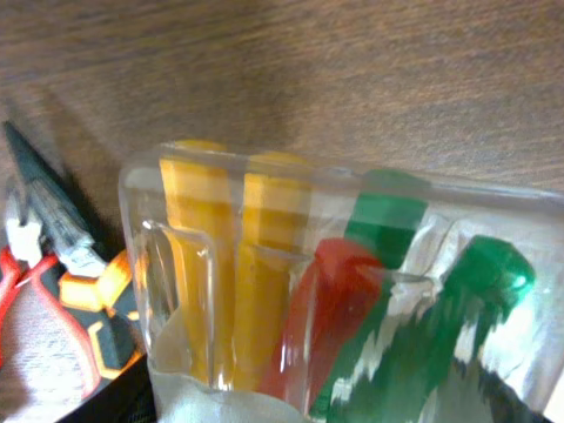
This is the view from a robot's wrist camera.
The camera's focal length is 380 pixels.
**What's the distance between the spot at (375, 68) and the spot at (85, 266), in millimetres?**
139 millimetres

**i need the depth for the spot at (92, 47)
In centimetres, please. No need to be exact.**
15 centimetres

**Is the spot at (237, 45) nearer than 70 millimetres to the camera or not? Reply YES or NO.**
NO

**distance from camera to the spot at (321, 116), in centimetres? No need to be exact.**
14 centimetres

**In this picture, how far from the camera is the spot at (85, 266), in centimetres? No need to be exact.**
16 centimetres

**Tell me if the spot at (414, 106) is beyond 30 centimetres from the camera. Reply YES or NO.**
NO

